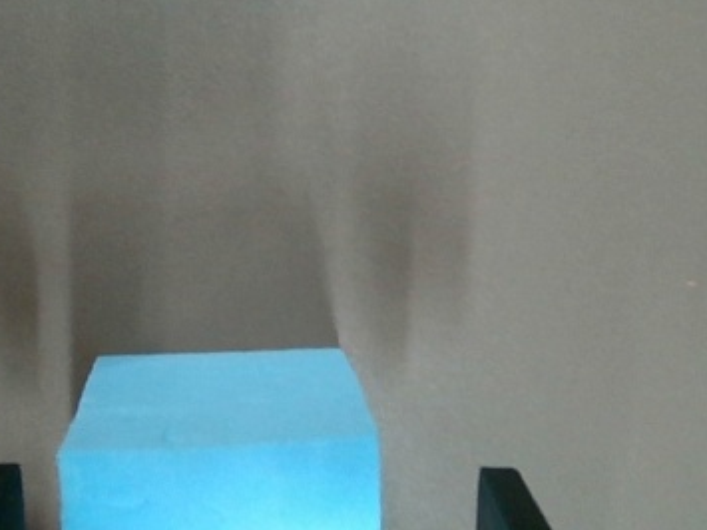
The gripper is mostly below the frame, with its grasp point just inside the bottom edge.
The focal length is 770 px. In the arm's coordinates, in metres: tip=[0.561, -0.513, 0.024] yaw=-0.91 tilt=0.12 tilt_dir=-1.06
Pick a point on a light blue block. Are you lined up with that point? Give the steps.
Light blue block: at (224, 521)
Spot straight below the gripper: (250, 511)
Error right in the image ≈ -0.005 m
Error up in the image ≈ 0.016 m
Image right, in the arm's axes = (cos(yaw), sin(yaw)) = (cos(-0.91), sin(-0.91)) = (0.614, -0.790)
Image up, in the arm's axes = (-sin(yaw), cos(yaw)) = (0.790, 0.614)
Move = error right × image right + error up × image up = -0.005 × (0.614, -0.790) + 0.016 × (0.790, 0.614) = (0.010, 0.014) m
New position = tip + move = (0.561, -0.513) + (0.010, 0.014) = (0.571, -0.499) m
Length of the move = √(0.010² + 0.014²) = 0.017 m
Lined up (within 0.02 m)? 0.017 < 0.02, so yes
